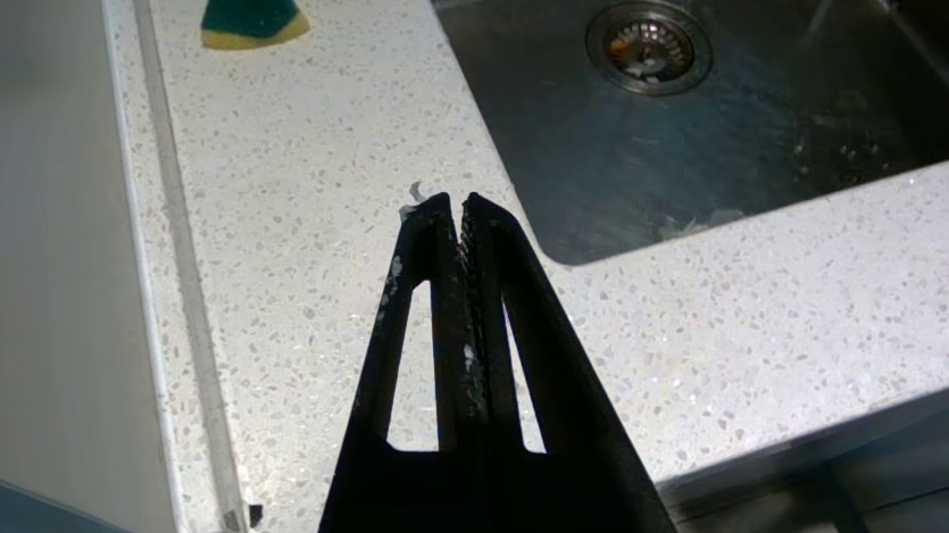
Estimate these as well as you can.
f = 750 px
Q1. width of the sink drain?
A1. 4.3 inches

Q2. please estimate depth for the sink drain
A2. 26.6 inches

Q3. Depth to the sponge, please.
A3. 14.9 inches

